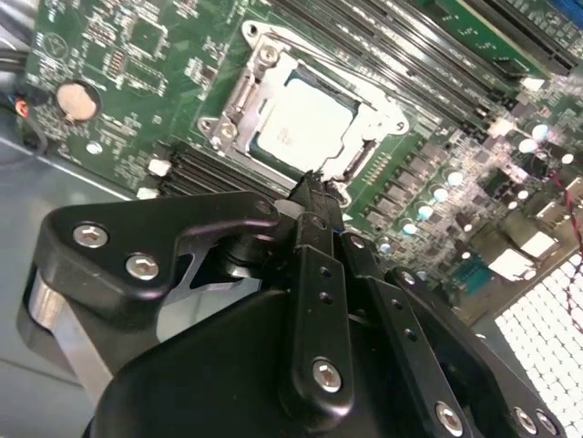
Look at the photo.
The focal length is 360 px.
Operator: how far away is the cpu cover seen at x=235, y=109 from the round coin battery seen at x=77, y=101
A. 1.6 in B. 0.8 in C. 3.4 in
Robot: C. 3.4 in
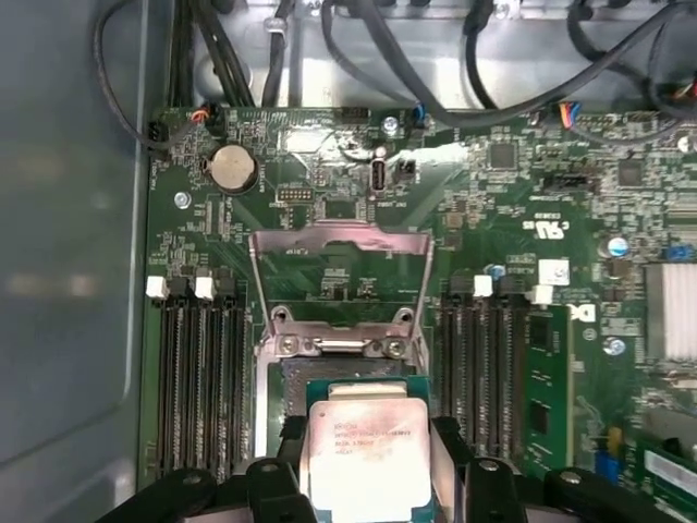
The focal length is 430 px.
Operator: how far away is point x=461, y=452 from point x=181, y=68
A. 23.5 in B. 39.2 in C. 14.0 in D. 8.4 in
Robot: D. 8.4 in
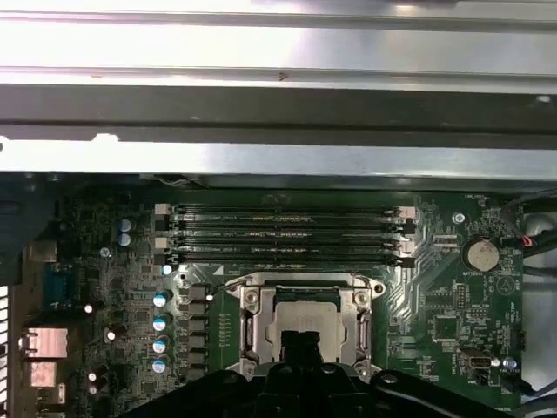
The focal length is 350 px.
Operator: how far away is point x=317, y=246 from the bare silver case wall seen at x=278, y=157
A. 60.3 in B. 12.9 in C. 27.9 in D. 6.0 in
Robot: D. 6.0 in
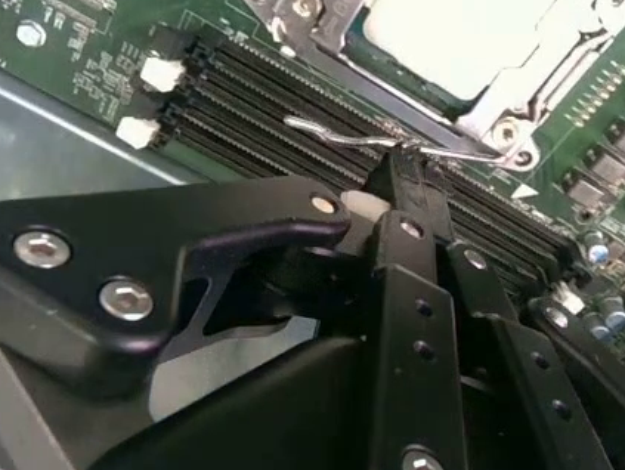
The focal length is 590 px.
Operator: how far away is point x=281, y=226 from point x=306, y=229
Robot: 0.2 in
